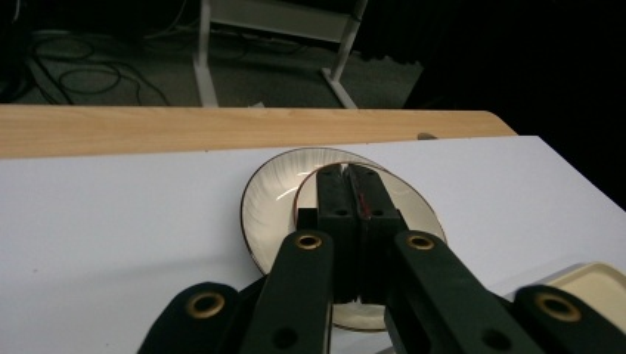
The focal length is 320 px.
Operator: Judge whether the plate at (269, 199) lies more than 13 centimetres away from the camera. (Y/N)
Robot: Y
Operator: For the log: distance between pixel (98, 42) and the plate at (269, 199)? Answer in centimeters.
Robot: 169 centimetres
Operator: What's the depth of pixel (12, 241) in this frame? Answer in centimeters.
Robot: 21 centimetres
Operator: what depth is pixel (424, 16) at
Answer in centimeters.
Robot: 223 centimetres
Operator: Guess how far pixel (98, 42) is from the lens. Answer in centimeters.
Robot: 150 centimetres
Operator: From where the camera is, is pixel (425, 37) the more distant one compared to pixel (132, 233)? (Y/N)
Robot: Y
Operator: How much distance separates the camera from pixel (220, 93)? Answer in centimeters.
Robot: 150 centimetres
